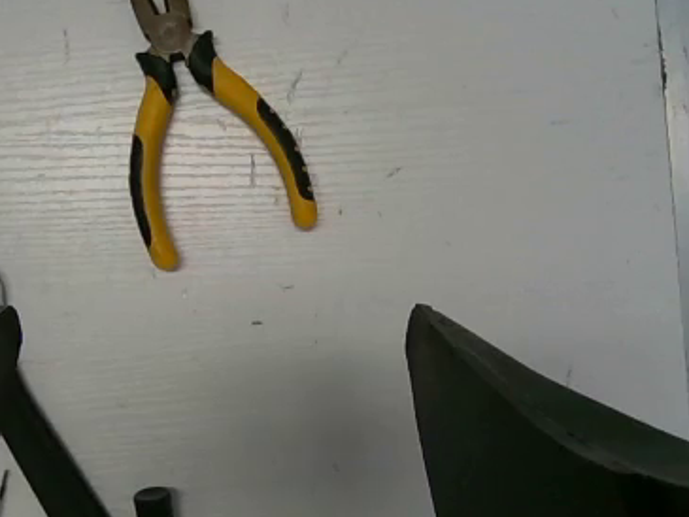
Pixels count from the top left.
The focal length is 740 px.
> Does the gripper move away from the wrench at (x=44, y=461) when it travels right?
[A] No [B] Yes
[B]
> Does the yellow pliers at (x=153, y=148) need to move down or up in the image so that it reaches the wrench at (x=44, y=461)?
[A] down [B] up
[A]
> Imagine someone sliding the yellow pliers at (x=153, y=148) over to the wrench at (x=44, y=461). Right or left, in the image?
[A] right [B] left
[B]
